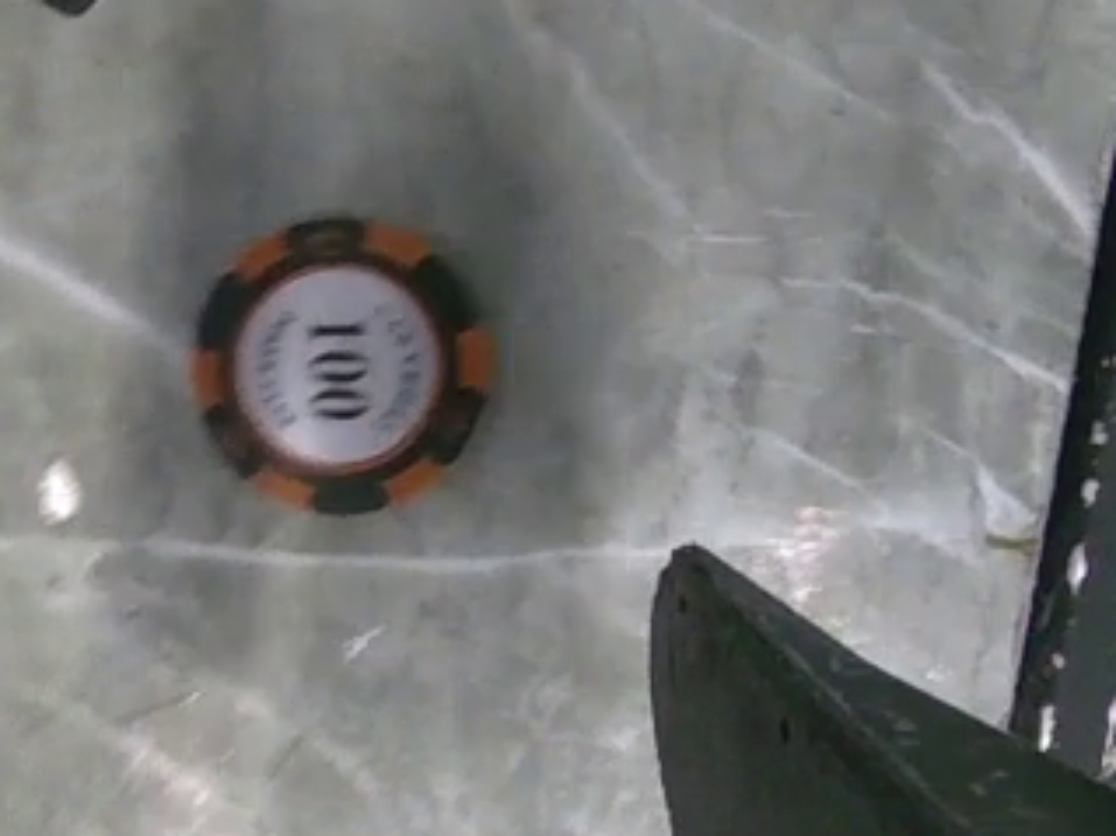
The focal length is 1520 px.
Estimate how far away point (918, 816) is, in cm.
8.2
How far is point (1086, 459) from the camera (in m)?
0.20
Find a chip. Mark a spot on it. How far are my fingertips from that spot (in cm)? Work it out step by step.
Where the fingertips would meet: pixel (308, 572), depth ≈ 14.9 cm
Chip: pixel (348, 358), depth ≈ 20.5 cm
Forward = object depth − fingertip depth = 20.5 − 14.9 = 5.6 cm
Right of the fingertips ≈ 0.3 cm
Down from the fingertips ≈ -2.2 cm
Total distance = √(forward² + right² + down²) = √(5.6² + 0.3² + (-2.2)²) = 6.0 cm
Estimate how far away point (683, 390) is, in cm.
20.4
